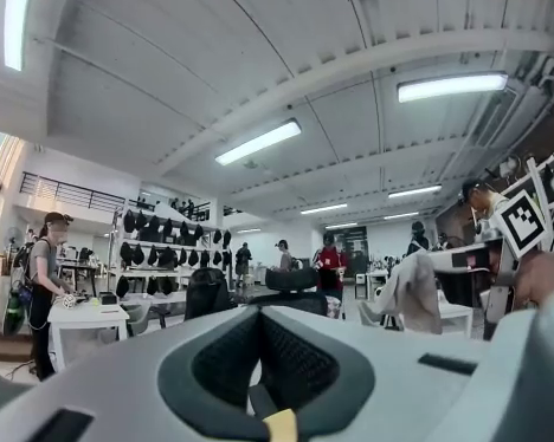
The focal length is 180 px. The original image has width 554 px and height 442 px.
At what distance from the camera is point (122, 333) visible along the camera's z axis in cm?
93.5

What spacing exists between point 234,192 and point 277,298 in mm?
3555

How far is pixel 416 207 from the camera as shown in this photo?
14.519ft

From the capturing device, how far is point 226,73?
1.348 m

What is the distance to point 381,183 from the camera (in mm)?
4034

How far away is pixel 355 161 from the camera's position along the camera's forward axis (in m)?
2.992

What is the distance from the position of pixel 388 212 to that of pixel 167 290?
17.980ft

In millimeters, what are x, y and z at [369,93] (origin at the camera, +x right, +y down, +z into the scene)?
(1061, -1399, 1640)

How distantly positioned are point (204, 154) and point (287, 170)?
1.555 metres

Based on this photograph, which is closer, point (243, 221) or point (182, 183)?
point (182, 183)

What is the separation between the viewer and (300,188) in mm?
4148

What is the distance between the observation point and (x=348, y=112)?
6.382 feet

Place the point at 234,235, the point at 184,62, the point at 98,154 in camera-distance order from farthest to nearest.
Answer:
the point at 234,235, the point at 98,154, the point at 184,62

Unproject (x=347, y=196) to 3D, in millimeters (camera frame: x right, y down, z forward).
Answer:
(1964, -670, 4832)

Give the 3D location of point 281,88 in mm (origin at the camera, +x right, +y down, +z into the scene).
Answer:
(66, -1307, 1517)

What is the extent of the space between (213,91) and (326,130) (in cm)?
152.0

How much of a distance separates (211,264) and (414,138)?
4.010 meters

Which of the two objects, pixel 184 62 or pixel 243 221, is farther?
pixel 243 221

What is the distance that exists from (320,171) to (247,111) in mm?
1990

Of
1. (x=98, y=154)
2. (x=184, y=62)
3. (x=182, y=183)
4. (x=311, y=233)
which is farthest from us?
(x=311, y=233)

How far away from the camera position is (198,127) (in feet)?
6.597

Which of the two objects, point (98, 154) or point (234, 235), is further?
point (234, 235)

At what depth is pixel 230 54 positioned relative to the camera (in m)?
1.162
